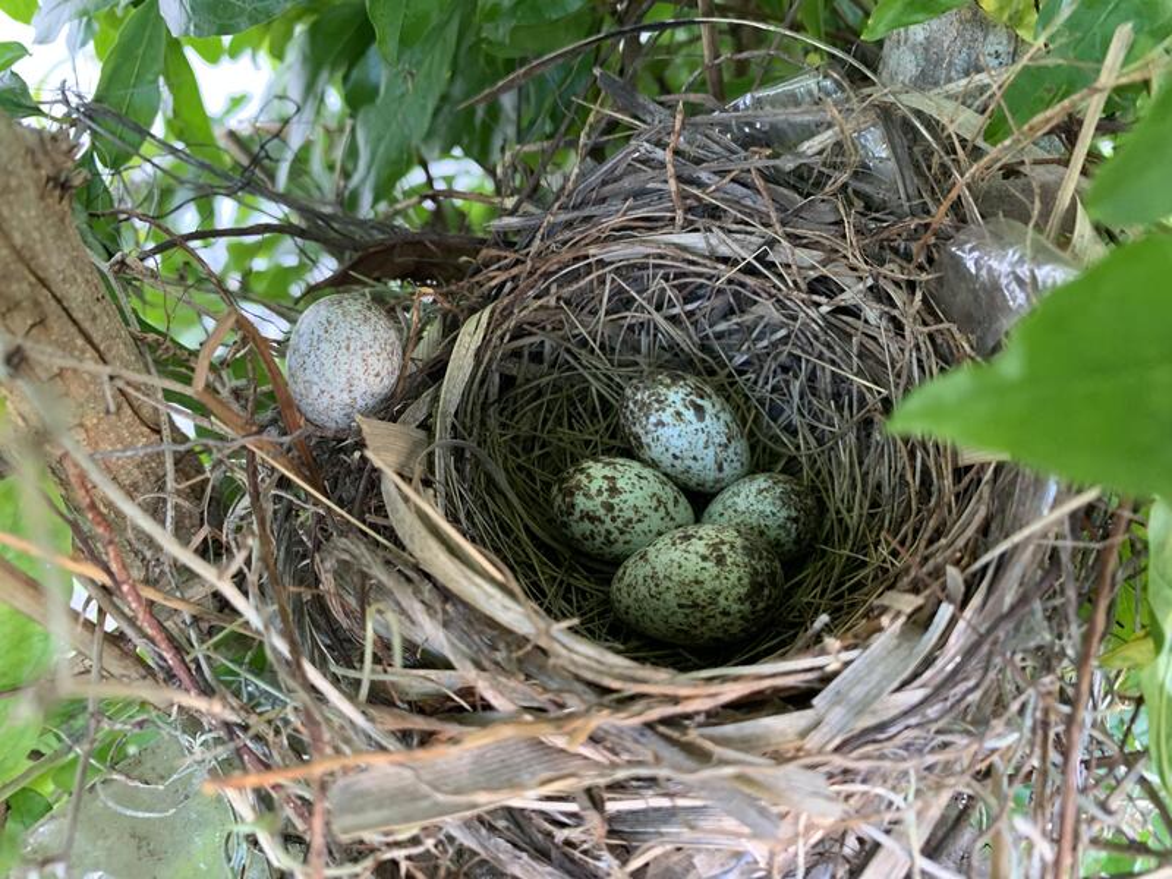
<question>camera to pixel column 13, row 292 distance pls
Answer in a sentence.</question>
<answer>It's 8.2 in away.</answer>
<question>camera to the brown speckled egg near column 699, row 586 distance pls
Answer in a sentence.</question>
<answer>It's 10.5 in away.</answer>
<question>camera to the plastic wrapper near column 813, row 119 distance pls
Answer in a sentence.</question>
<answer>It's 10.4 in away.</answer>
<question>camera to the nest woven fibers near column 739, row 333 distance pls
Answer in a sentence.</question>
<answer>It's 11.7 in away.</answer>
